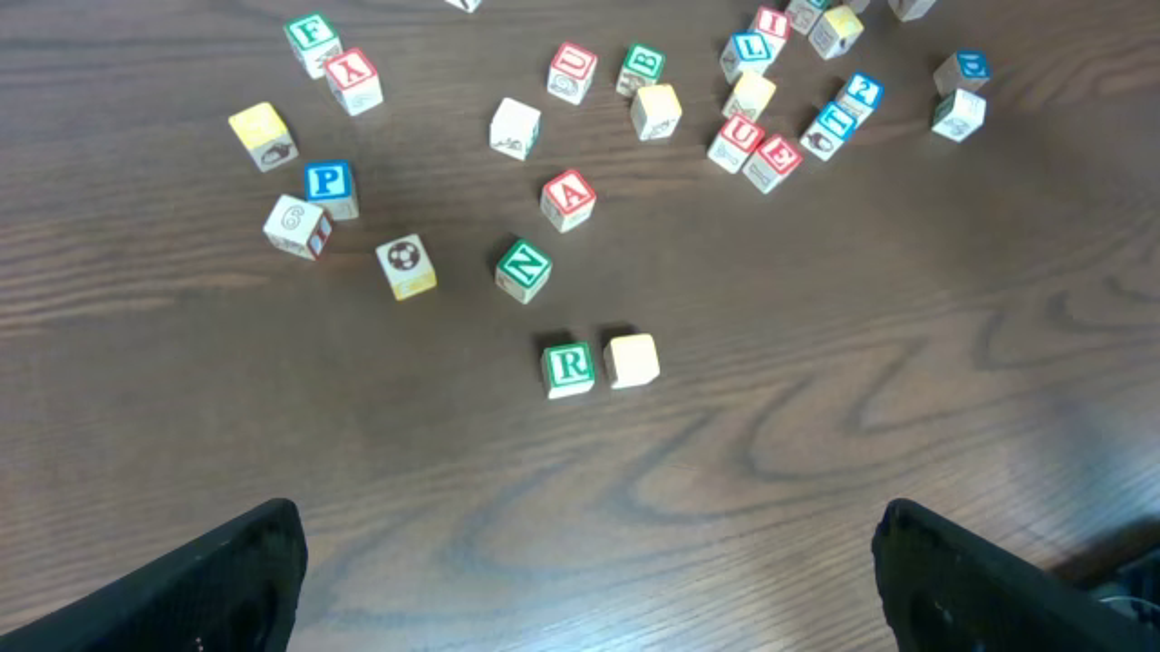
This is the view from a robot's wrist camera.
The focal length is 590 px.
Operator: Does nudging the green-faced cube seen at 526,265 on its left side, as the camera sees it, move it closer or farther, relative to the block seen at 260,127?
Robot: farther
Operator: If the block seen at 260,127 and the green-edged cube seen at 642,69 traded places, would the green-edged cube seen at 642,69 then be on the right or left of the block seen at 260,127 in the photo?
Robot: left
